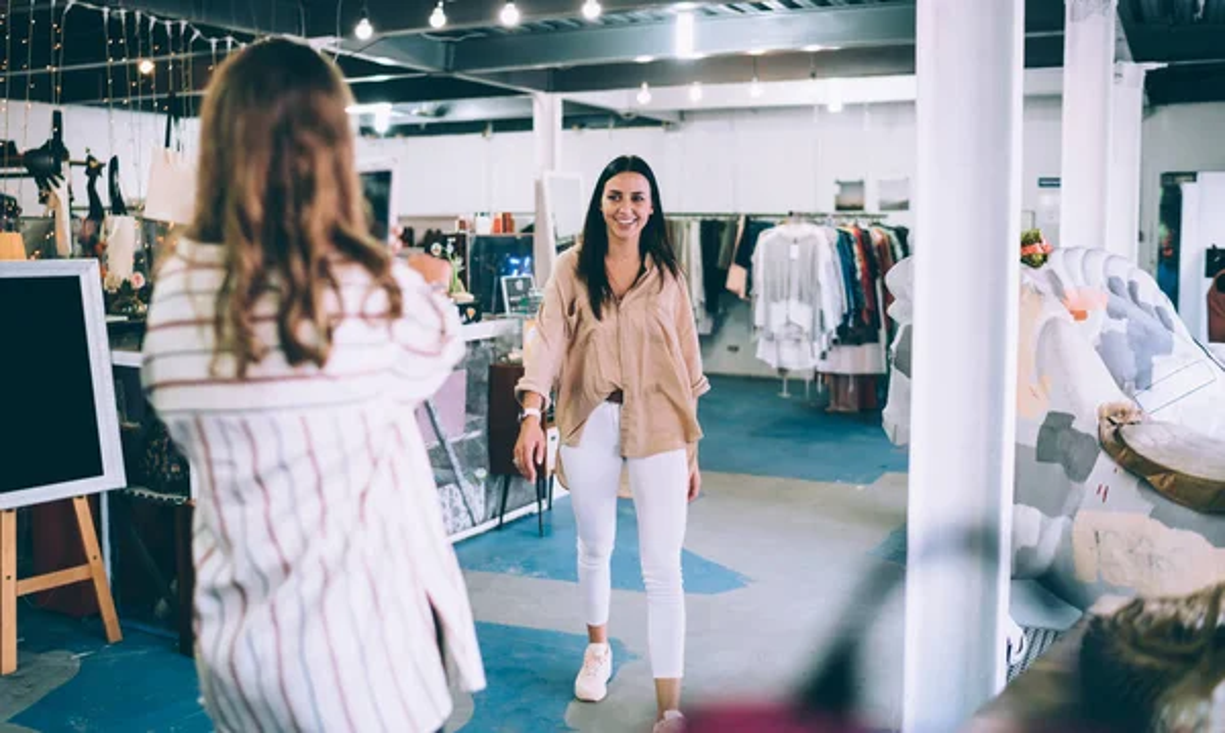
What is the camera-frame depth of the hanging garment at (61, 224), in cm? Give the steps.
Edges: (60, 181), (65, 258)
True size across the view ≈ 34.4 cm
Size in the image = √((65 - 60)² + (258 - 181)²) = 77 px
Focal length ≈ 1160 px
Distance = focal length × true size / size in the image = 1160 × 34.4 / 77 = 518.2 cm
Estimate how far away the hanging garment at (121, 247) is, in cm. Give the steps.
Edges: (124, 215), (118, 287)
True size across the view ≈ 32.6 cm
Size in the image = √((124 - 118)² + (287 - 215)²) = 72 px
Distance = focal length × true size / size in the image = 1160 × 32.6 / 72 = 525.2 cm
